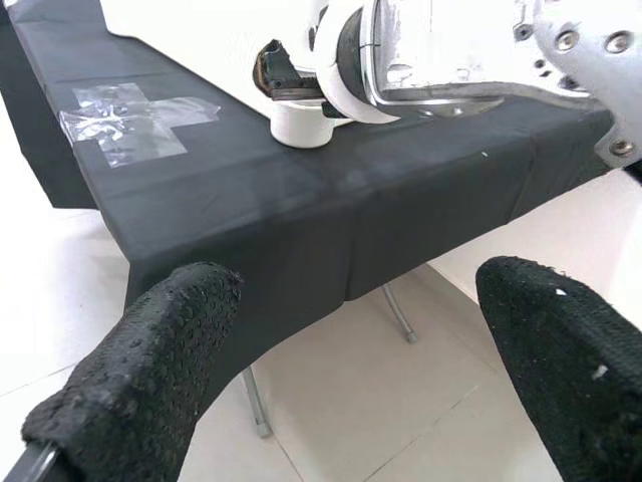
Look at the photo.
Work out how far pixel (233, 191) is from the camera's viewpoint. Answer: Roughly 29.7 centimetres from the viewpoint.
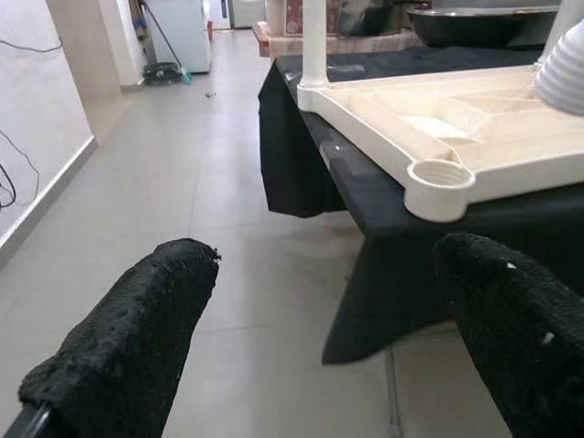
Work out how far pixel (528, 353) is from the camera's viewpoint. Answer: Roughly 6.8 centimetres from the viewpoint.
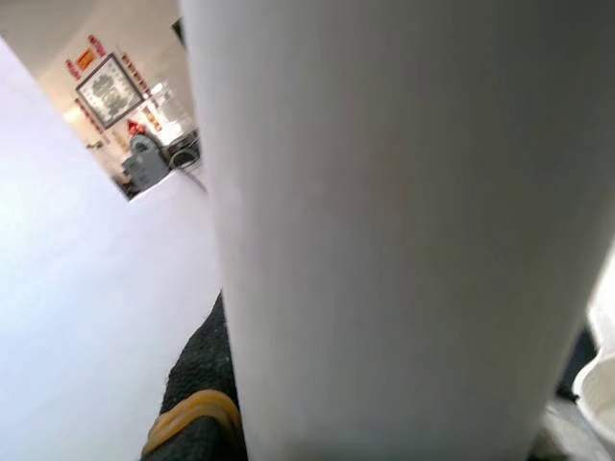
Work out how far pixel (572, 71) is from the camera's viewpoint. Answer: Roughly 5.1 centimetres from the viewpoint.
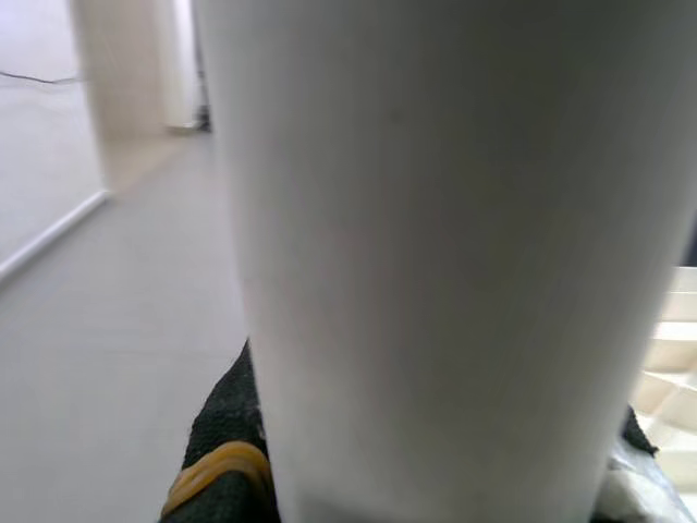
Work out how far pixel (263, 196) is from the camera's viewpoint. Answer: Roughly 6.1 centimetres from the viewpoint.
